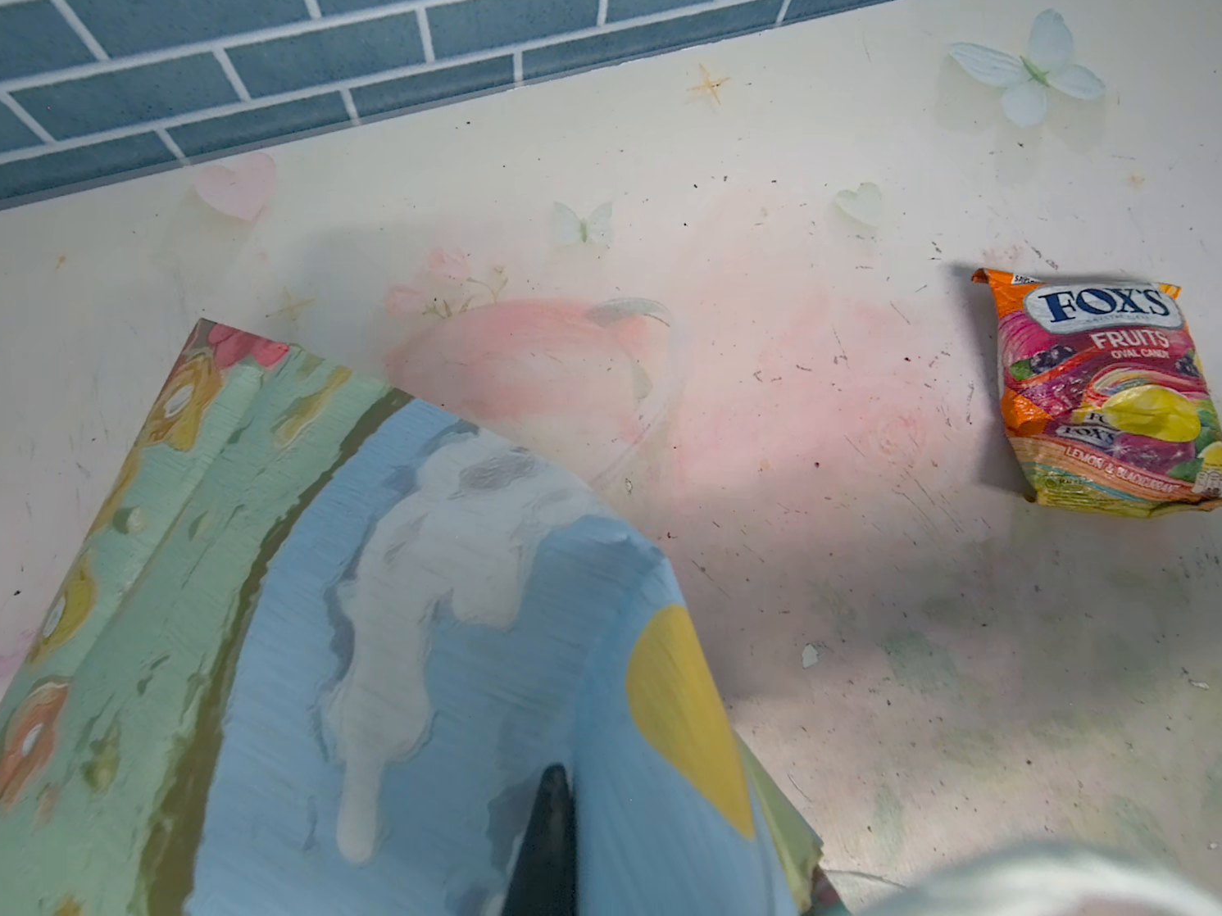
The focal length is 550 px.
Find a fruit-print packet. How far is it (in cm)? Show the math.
Pixel: (1110, 392)
Endpoints: (1084, 284), (1132, 515)
Size in pixels = √((1132 - 1084)² + (515 - 284)²) = 236 px
Physical size ≈ 13.6 cm
Distance = focal length · physical size / size in pixels = 550 · 13.6 / 236 = 31.7 cm
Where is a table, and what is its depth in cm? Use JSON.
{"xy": [742, 188], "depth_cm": 38.6}
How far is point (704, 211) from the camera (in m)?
0.380
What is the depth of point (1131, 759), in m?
0.310
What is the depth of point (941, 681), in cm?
31.5
